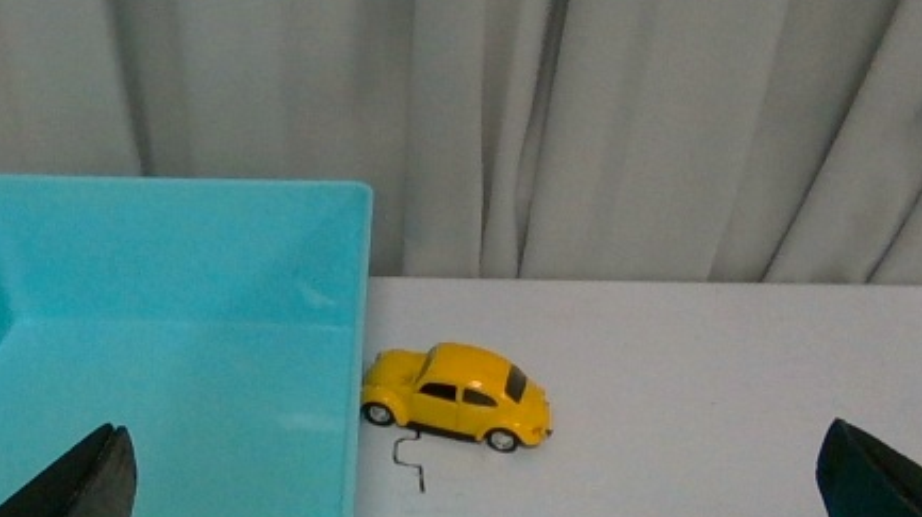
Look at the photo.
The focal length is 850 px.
the bin at (154, 188) sideways correction: 14.7 cm to the left.
TCP approach distance the beetle at (458, 394): 28.1 cm.
the bin at (154, 188) distance along gripper axis: 38.1 cm.
